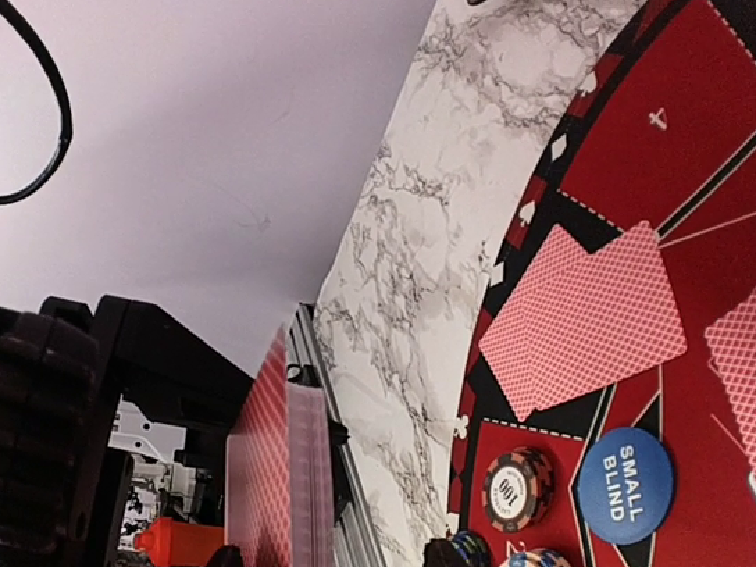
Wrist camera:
- the red-backed card @ (607,325) along-axis offset from fingertips (millimetres): 109
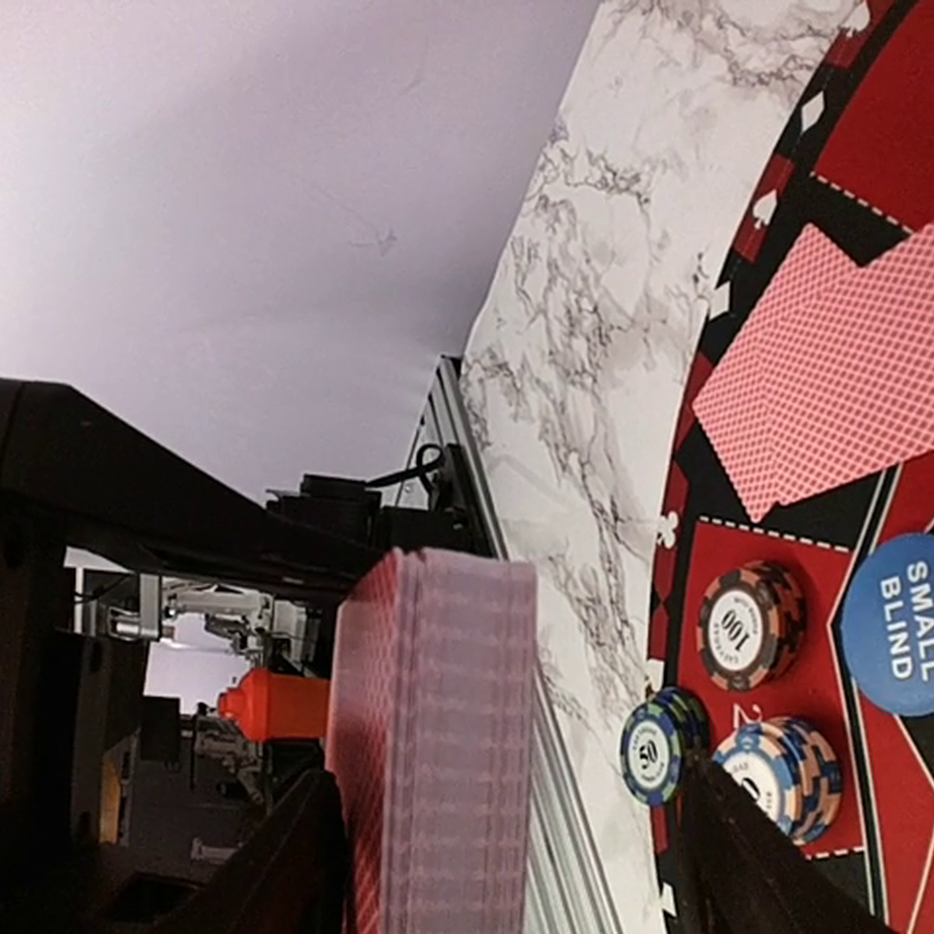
- the blue SMALL BLIND marker along-axis offset from fingertips (millimetres): 54
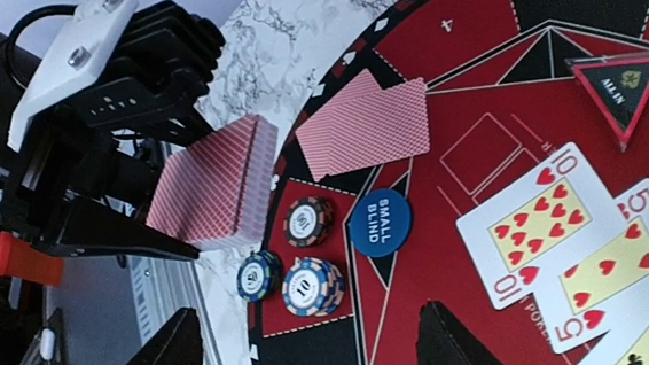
- the face-up card @ (557,214) along-axis offset from fingertips (millimetres): 86
